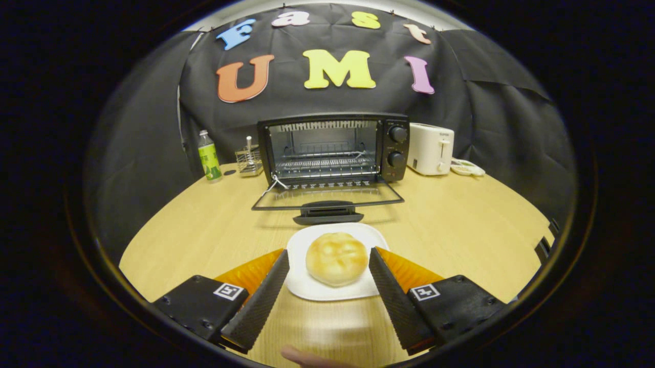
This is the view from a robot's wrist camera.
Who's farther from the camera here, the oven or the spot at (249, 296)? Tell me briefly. the oven
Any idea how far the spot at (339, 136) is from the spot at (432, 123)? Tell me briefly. Around 60.9 cm.
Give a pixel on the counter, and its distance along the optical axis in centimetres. (460, 225), 23.9 cm
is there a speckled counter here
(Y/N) N.
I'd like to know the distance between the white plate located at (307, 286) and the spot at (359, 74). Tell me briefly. Around 91.0 cm, point to point.
